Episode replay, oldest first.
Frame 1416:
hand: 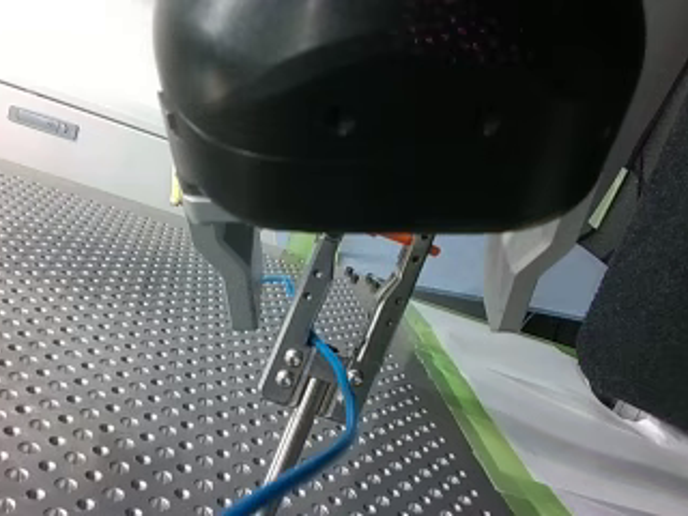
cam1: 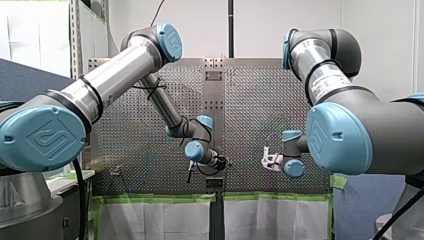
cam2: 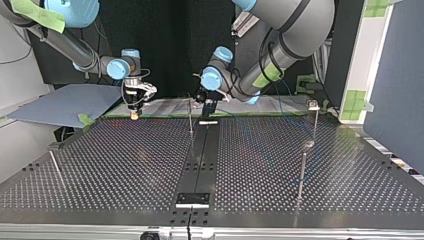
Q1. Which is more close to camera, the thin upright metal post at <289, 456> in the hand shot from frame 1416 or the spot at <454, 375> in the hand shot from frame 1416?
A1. thin upright metal post at <289, 456> in the hand shot from frame 1416

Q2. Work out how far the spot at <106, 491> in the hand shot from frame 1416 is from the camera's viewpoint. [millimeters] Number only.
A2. 280

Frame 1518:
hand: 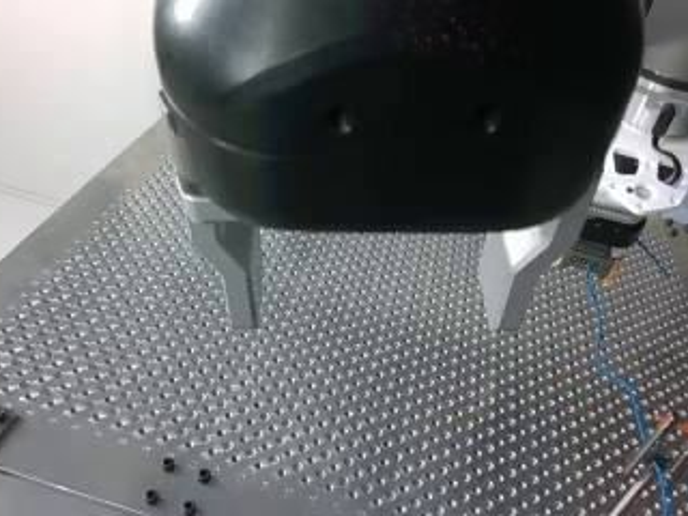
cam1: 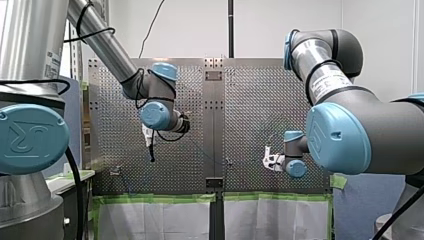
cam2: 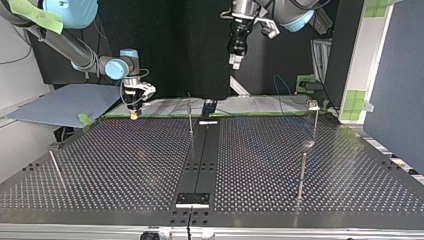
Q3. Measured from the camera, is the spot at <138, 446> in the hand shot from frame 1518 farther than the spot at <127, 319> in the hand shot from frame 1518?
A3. No.

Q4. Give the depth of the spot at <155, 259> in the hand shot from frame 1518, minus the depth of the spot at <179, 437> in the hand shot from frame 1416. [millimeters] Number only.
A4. 373

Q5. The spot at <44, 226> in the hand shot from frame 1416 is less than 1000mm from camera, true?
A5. Yes.

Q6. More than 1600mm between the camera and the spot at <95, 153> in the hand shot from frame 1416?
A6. No.

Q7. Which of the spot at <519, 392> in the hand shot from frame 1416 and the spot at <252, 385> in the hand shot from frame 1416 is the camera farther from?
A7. spot at <519, 392> in the hand shot from frame 1416

